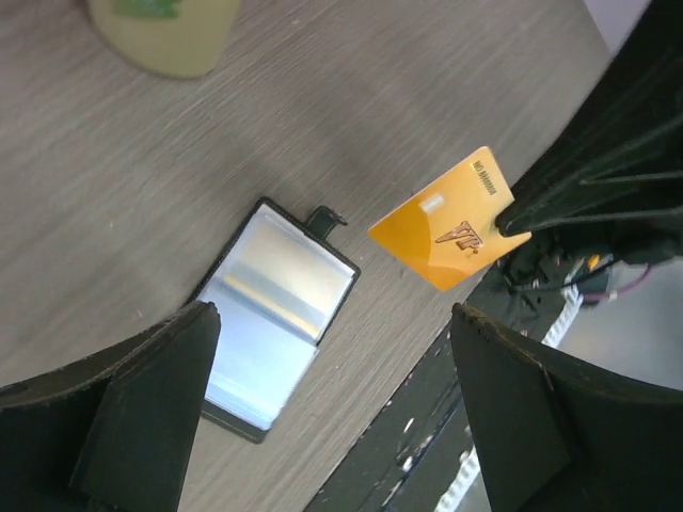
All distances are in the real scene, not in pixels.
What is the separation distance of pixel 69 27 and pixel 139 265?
0.161 meters

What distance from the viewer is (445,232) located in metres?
0.178

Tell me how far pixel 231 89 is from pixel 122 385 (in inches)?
11.14

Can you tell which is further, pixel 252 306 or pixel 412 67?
pixel 412 67

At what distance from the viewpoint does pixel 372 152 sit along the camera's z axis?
36.9cm

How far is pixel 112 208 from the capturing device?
10.89 inches

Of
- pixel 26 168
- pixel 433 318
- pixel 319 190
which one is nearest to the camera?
pixel 26 168

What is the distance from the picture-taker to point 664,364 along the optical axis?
552 mm

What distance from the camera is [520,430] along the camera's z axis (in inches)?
3.63

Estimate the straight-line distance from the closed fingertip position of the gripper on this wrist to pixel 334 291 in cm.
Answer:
18.9

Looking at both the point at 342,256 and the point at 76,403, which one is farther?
the point at 342,256

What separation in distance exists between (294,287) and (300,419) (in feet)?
0.341

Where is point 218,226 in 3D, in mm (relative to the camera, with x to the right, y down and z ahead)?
(-91, -23, 307)

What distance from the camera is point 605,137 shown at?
0.507 feet

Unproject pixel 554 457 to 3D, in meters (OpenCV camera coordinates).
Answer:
(0.040, 0.037, 0.078)

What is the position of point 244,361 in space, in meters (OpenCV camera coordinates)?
(-0.071, 0.074, 0.302)

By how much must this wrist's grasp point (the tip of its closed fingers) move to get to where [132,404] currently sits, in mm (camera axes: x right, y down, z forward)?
(-40, 12, -63)

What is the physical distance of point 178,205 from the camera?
0.295m

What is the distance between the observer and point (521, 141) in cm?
45.5

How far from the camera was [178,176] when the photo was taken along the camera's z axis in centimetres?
29.6

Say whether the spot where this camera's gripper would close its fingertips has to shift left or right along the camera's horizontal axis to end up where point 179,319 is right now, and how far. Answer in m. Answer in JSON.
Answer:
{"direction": "left", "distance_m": 0.043}

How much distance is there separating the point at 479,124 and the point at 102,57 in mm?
337

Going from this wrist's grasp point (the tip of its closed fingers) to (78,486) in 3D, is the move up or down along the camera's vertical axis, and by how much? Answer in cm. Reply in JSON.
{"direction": "down", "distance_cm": 2.0}

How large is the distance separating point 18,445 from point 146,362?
3.6 centimetres

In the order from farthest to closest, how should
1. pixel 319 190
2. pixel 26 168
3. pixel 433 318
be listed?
pixel 433 318 → pixel 319 190 → pixel 26 168

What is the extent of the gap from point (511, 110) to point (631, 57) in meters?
0.324

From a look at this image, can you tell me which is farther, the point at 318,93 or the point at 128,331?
the point at 318,93
